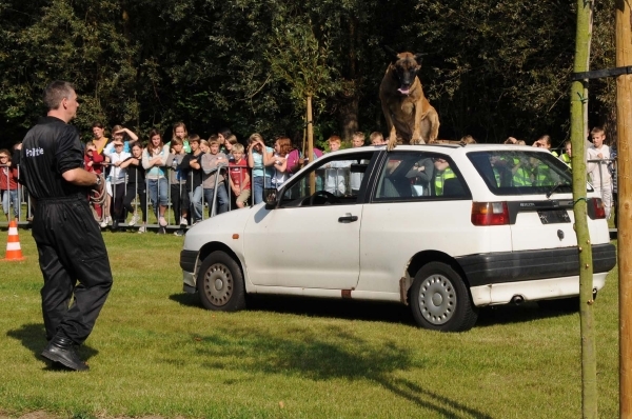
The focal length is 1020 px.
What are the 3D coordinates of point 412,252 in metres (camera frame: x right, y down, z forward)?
(0.91, 0.40, 9.68)

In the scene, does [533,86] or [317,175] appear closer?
[317,175]

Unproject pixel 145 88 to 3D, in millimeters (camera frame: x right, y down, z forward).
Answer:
(-6426, -4556, 38625)

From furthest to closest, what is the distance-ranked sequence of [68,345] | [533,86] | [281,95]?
[281,95] > [533,86] > [68,345]

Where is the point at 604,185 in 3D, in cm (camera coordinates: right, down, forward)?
(470, -39, 1667)

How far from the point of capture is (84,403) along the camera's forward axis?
270 inches

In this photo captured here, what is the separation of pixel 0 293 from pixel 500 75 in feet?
72.1

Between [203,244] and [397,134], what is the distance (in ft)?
8.48

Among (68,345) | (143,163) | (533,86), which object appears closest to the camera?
(68,345)

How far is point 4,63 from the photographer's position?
38.7 metres

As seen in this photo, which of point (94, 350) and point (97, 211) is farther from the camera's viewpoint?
point (97, 211)

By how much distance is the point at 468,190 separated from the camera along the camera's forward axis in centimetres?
941

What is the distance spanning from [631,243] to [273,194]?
6.47m

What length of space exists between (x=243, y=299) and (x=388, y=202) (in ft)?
7.23

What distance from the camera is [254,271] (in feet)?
36.3

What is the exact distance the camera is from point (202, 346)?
8.98 meters

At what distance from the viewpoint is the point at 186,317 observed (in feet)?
35.2

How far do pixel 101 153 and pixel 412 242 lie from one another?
1259cm

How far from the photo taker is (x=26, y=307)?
37.2 feet

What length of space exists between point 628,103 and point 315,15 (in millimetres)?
28031

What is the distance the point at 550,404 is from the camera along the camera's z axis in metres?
6.66

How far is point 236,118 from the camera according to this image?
123 ft

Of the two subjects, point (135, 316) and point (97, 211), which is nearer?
point (135, 316)
